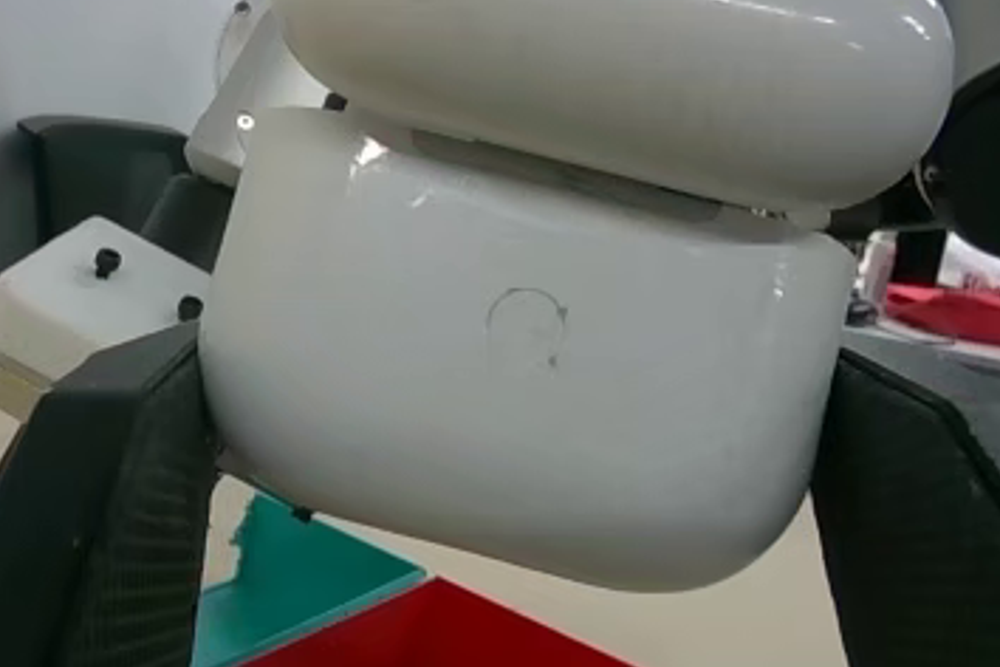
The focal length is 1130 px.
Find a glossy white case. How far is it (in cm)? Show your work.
Position in the image: (487, 351)
Endpoints: (215, 281), (814, 434)
Size in the image = sqrt((814 - 215)^2 + (434 - 281)^2) = 618 px
Actual size: about 4.9 cm
Distance from the camera = focal length * actual size / size in the image = 1130 * 4.9 / 618 = 9.0 cm
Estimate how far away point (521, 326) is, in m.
0.086
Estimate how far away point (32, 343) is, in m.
0.219
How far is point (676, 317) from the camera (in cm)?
8.5
